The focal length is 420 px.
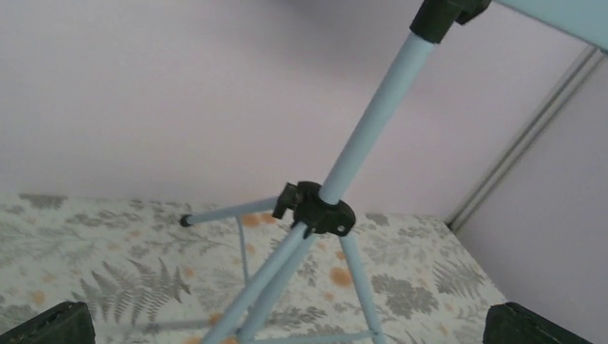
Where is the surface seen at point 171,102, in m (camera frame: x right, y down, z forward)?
(-0.178, -0.092, 0.548)

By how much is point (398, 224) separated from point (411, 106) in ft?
0.912

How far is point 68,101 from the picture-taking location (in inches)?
19.48

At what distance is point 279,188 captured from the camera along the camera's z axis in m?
0.734

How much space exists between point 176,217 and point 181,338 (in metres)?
0.204

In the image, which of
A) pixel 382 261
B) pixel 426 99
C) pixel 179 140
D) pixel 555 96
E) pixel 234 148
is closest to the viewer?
pixel 179 140

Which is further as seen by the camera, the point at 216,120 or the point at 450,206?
the point at 450,206

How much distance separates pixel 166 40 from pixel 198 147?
17.1 centimetres

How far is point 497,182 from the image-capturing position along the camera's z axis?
0.938 m

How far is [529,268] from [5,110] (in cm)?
93.7

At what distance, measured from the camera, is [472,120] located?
808 millimetres

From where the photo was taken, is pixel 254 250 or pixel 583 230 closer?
pixel 254 250

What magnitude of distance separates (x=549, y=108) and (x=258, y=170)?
595 mm

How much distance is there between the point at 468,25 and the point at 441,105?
0.145 meters

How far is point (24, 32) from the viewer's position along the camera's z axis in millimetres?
429

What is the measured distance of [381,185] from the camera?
0.839 meters

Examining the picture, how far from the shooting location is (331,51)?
58.9 cm

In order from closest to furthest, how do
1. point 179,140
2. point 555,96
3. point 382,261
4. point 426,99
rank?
point 179,140, point 426,99, point 382,261, point 555,96

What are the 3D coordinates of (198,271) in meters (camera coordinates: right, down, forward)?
(-0.148, 0.138, 0.576)

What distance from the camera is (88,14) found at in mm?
442

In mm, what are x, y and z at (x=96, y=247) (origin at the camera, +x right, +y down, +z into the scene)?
(-274, 100, 535)

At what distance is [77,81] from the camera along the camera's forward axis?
48.5 centimetres

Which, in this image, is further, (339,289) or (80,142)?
(339,289)
